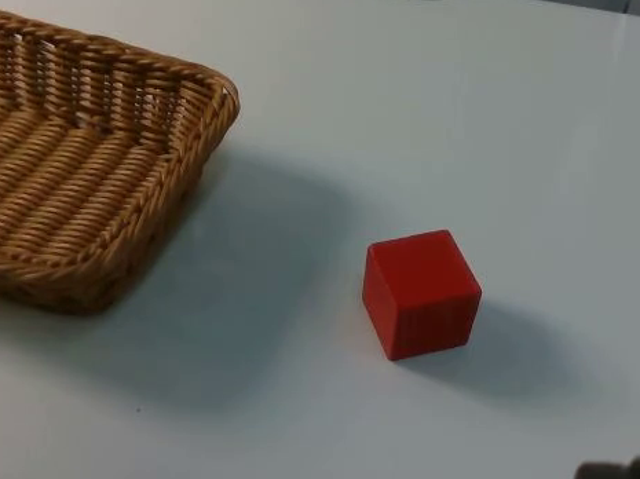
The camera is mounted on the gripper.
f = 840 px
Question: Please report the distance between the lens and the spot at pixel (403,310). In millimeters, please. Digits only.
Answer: 446

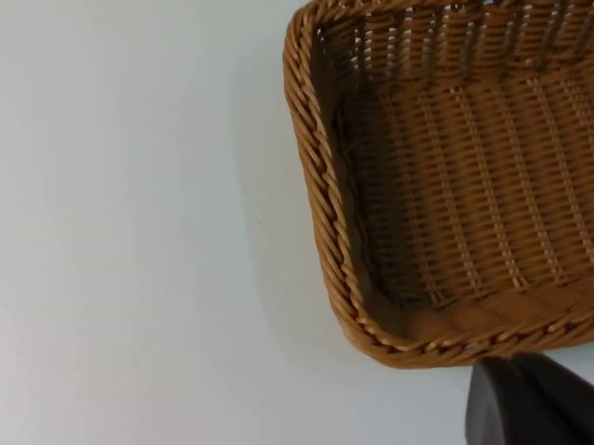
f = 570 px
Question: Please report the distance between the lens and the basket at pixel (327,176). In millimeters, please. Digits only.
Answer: 278

